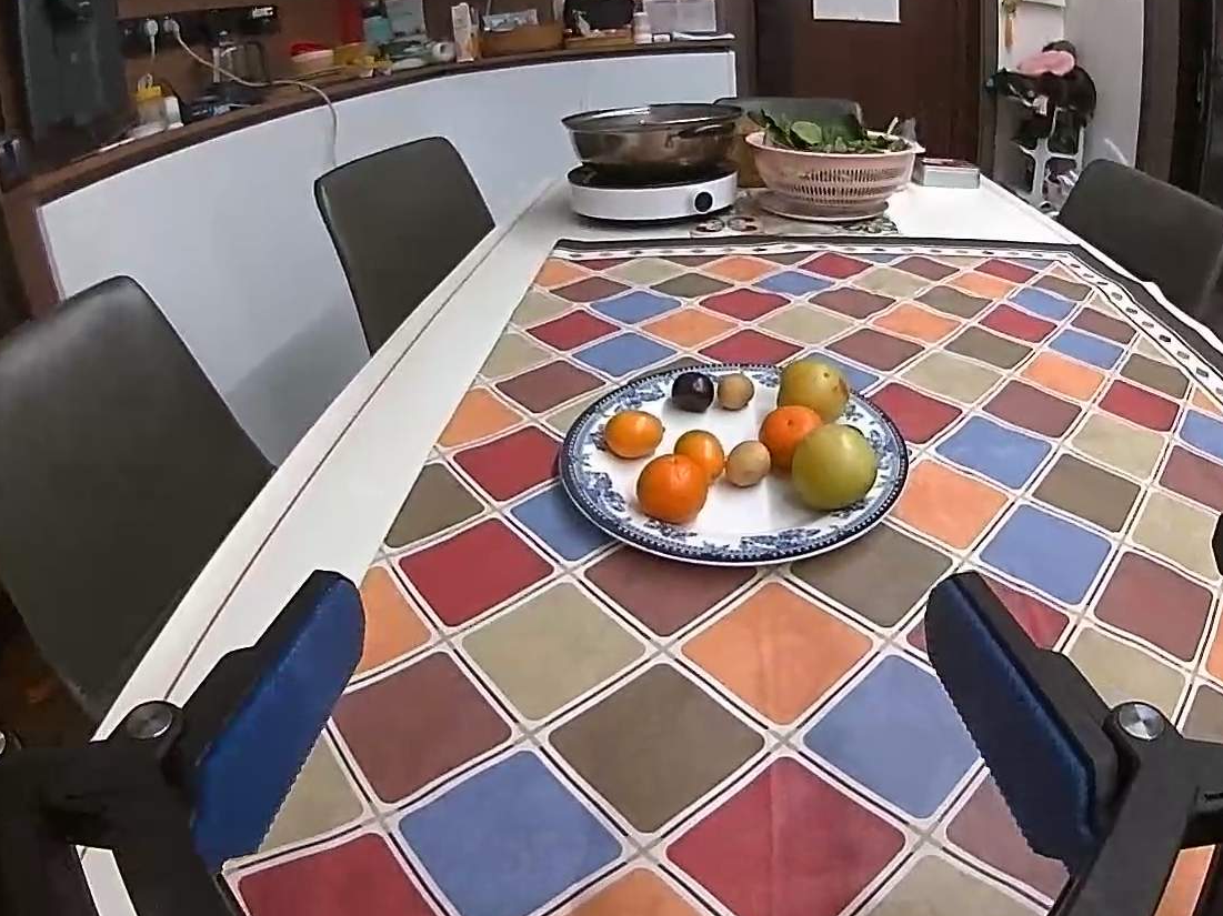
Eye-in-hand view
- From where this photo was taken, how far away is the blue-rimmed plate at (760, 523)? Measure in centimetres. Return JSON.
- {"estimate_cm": 37.7}
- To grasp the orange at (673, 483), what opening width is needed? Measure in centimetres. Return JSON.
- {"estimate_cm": 3.9}
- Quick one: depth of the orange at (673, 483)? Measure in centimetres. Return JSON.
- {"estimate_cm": 37.0}
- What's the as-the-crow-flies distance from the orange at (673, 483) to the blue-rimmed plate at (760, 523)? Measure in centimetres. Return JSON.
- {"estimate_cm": 5.6}
